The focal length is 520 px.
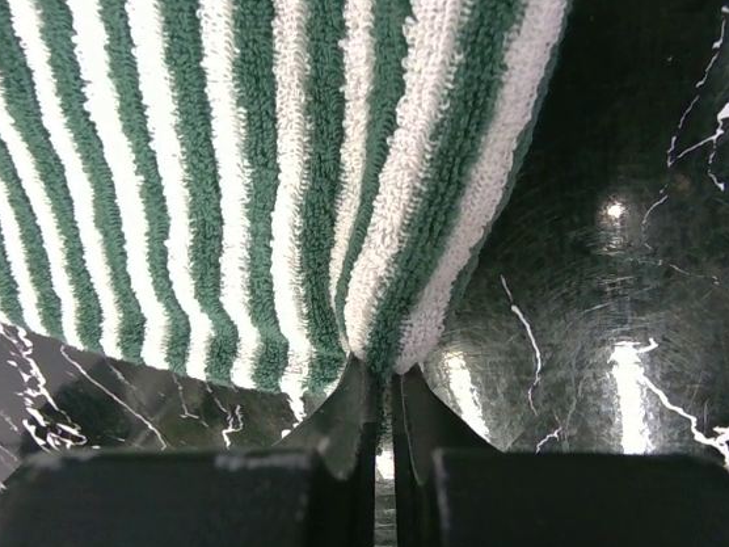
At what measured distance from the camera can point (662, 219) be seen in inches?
4.55

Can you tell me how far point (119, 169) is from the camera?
0.496 ft

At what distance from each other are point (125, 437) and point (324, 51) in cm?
23.0

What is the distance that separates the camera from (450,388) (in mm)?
168

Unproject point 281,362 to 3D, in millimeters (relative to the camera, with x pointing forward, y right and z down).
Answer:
(165, -27, 29)

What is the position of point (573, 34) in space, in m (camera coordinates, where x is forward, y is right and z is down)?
(0.103, 0.042, -0.048)

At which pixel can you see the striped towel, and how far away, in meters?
(295,144), 0.128 meters

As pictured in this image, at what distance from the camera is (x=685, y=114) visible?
0.103m

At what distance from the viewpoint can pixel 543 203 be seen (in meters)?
0.124

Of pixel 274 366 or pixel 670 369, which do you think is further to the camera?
pixel 274 366

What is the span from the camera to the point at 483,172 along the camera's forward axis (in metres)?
0.107

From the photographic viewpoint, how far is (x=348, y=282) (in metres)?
0.129

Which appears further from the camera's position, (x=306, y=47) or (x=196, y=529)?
(x=306, y=47)

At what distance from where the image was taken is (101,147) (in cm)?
14.9

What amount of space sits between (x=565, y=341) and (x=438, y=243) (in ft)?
0.185

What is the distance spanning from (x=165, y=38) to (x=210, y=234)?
0.170ft

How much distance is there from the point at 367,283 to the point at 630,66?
0.236 feet

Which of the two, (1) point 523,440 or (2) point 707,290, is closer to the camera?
(2) point 707,290
